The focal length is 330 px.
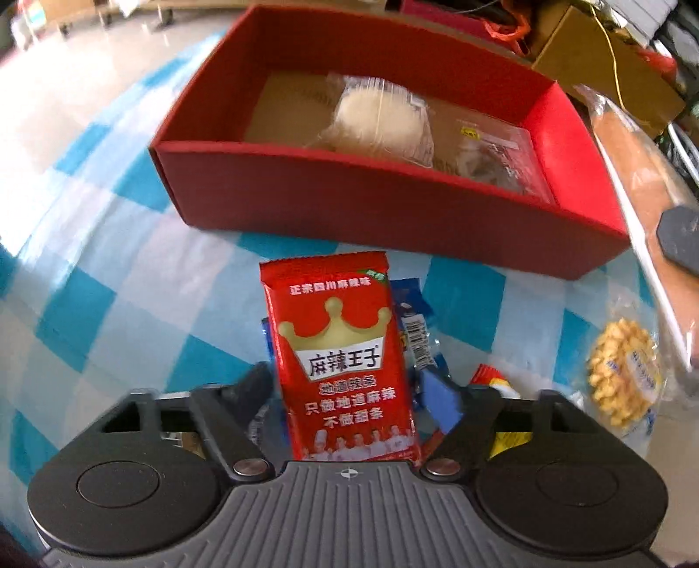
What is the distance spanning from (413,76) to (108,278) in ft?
0.929

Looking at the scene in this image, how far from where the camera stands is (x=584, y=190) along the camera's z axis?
19.7 cm

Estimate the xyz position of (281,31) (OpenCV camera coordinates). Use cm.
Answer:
(-5.5, -21.7, 19.9)

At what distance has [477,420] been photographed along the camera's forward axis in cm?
7.7

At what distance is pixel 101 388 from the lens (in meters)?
0.141

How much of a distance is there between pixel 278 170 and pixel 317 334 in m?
0.070

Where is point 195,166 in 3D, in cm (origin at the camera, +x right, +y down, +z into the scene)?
(-6.8, -5.7, 12.5)

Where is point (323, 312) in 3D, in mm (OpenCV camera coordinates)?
(-10, 6, 123)

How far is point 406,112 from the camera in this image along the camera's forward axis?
17.6cm

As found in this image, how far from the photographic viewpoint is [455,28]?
567 mm

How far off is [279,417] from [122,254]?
0.442 ft

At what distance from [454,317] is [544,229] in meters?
0.074

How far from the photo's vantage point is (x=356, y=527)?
4.5 cm

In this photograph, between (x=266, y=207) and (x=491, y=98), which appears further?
(x=491, y=98)

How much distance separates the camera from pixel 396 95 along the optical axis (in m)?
0.180

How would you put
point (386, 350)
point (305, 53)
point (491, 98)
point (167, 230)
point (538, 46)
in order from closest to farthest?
point (386, 350) < point (167, 230) < point (305, 53) < point (491, 98) < point (538, 46)

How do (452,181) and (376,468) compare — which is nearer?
(376,468)

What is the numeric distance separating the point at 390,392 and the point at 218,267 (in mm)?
115

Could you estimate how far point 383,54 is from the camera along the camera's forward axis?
0.722 ft

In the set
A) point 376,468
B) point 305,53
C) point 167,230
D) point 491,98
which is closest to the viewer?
point 376,468

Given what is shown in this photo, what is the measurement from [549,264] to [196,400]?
8.47 inches

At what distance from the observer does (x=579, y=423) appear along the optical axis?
0.069 metres

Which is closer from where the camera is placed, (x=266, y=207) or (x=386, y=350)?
(x=386, y=350)
